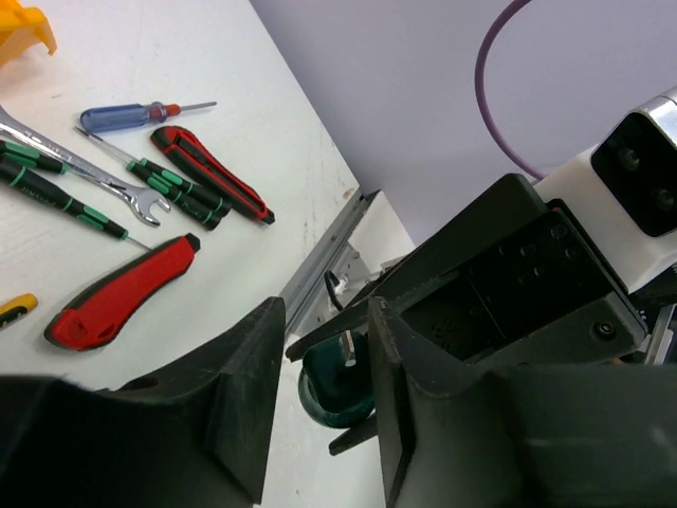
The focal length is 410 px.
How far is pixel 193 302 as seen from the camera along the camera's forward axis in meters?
0.38

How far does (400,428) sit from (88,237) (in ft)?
1.09

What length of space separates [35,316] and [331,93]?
0.57 meters

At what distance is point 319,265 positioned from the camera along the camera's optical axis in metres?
0.56

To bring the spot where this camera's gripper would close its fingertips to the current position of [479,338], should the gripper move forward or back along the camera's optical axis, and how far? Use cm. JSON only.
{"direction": "forward", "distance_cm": 4.4}

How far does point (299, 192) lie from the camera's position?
0.58 metres

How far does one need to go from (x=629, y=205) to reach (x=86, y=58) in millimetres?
435

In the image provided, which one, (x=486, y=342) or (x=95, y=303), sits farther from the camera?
(x=95, y=303)

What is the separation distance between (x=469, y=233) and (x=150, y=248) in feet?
0.96

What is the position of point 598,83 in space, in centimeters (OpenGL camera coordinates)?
(36.0, 24.8, -57.3)

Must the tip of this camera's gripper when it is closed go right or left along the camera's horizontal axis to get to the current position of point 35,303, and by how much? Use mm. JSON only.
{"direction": "left", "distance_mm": 197}

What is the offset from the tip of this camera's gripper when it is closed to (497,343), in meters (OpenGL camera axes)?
(0.078, -0.022, -0.040)

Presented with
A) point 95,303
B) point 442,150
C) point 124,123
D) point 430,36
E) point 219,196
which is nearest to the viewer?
point 95,303

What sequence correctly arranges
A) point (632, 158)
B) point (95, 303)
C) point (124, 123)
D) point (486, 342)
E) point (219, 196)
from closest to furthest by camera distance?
point (632, 158)
point (486, 342)
point (95, 303)
point (124, 123)
point (219, 196)

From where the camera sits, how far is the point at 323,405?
159mm

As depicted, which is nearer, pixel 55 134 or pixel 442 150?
pixel 55 134

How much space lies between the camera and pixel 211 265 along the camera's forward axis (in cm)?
41.3

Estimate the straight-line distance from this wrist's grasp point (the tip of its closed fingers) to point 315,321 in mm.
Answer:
364

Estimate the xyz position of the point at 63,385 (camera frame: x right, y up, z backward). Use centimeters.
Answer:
(-2.6, -1.2, -3.8)

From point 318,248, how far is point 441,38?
14.43 inches

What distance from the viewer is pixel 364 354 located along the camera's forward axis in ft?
0.54

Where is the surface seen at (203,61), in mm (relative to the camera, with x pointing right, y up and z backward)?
(-168, 240, -499)

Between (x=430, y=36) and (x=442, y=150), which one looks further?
(x=442, y=150)

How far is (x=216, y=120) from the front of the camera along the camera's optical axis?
484 mm

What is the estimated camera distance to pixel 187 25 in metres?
0.49

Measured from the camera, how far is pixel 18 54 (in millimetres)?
323

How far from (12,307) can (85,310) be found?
41 mm
